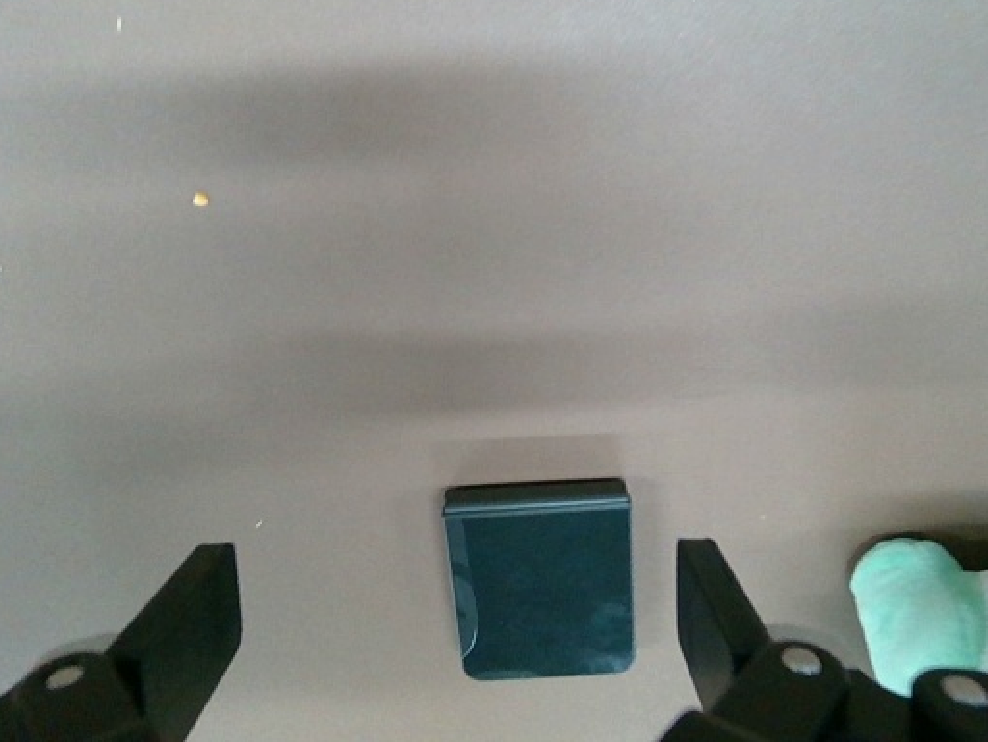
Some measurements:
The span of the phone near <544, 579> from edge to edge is 0.069 m.
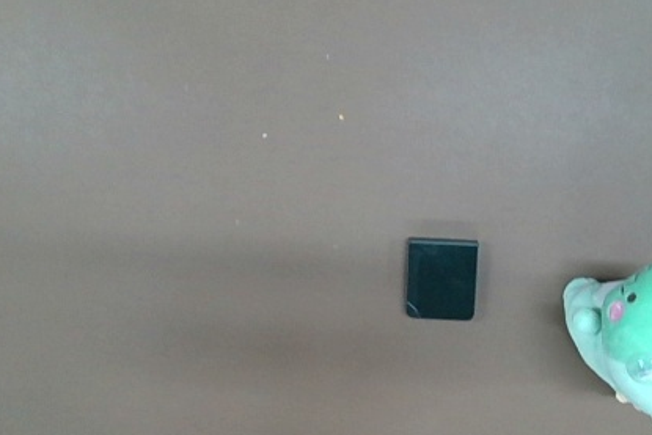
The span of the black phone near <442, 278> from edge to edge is 0.072 m.
